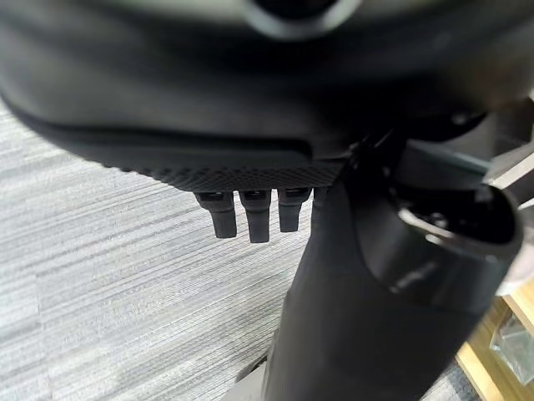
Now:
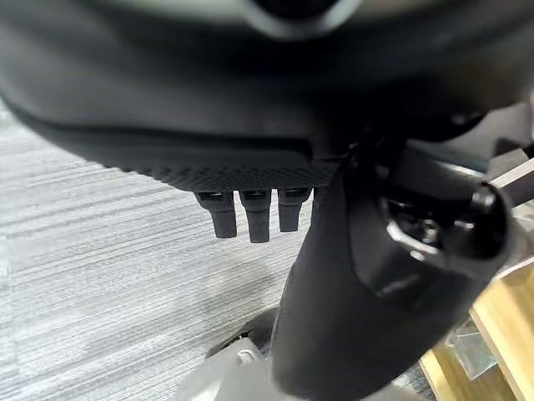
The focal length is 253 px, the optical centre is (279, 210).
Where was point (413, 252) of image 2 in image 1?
moved
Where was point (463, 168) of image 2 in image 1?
moved
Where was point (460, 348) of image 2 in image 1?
[507, 350]
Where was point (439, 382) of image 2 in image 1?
[487, 388]
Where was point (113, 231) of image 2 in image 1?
[134, 260]
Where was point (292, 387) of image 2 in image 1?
out of view
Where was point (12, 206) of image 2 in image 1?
[40, 245]
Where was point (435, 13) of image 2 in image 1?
on the gripper
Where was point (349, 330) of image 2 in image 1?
on the gripper
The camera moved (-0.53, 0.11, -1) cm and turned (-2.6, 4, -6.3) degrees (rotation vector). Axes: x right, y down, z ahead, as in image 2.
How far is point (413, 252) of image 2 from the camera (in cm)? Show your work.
Match in image 1: it moved, so can't triangulate
Depth by eye ≈ 4.9 cm
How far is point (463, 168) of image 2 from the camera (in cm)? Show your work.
Match in image 1: it moved, so can't triangulate
Depth by eye ≈ 5.3 cm
